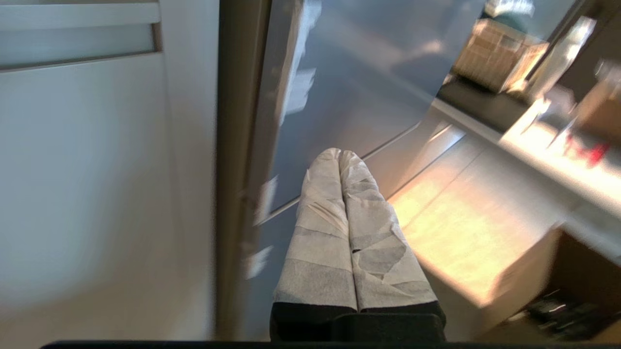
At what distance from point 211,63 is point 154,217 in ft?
0.749

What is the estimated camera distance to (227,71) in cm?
38.4

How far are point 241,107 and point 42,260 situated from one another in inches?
11.10

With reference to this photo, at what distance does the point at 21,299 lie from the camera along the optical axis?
356 millimetres

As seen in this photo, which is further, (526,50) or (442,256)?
(442,256)

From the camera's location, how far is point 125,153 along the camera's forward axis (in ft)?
1.115

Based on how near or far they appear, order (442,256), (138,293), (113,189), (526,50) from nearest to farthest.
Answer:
1. (113,189)
2. (138,293)
3. (526,50)
4. (442,256)

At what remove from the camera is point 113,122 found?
309 millimetres

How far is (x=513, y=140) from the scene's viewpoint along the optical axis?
0.839 m

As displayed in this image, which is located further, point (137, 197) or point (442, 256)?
point (442, 256)

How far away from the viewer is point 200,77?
0.349 m

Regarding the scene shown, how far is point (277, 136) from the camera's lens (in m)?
0.405

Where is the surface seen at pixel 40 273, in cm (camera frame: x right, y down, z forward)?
(-30.5, 10.9, 35.4)

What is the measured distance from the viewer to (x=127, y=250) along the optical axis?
43.7 centimetres

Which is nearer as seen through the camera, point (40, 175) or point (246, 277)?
point (40, 175)

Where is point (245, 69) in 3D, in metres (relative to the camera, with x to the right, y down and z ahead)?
(-0.075, -0.125, 0.362)

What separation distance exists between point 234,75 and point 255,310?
2.170 ft

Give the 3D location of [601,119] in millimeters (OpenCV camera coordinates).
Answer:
(892, -177, 961)

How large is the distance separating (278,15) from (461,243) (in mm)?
1699

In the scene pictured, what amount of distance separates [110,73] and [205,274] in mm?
476

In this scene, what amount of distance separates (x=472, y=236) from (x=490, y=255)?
0.428 ft

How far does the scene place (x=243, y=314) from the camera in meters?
0.788

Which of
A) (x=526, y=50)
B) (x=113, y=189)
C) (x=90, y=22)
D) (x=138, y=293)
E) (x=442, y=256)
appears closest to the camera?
(x=90, y=22)
